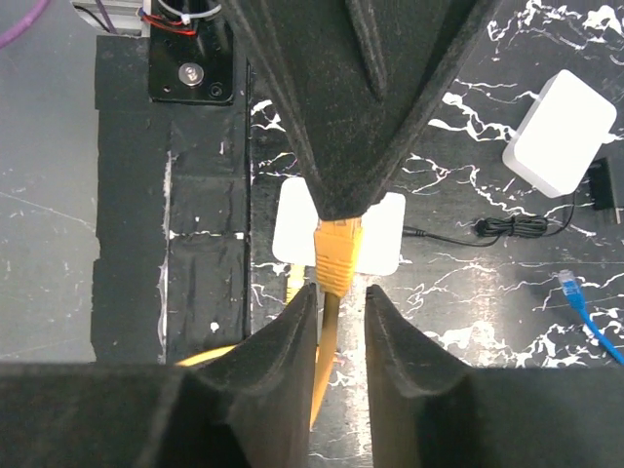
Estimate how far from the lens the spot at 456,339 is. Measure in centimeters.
37 cm
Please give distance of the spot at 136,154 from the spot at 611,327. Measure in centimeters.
46 cm
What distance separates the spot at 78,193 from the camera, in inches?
14 in
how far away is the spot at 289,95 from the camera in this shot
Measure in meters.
0.10 m
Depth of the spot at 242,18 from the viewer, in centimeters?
8 cm
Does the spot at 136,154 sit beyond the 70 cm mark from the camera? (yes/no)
no
